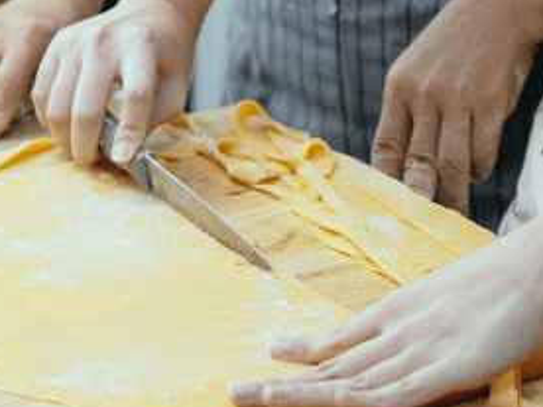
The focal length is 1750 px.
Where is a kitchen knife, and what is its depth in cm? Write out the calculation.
Location: (180, 195)
Edges: (103, 132), (270, 270)
Size in pixels = sqrt((270 - 103)^2 + (270 - 132)^2) = 217 px
True size: about 13.8 cm
Distance = focal length * true size / size in pixels = 1750 * 13.8 / 217 = 111.3 cm
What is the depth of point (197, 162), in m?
1.22
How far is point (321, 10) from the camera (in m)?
1.42
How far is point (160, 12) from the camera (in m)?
1.27
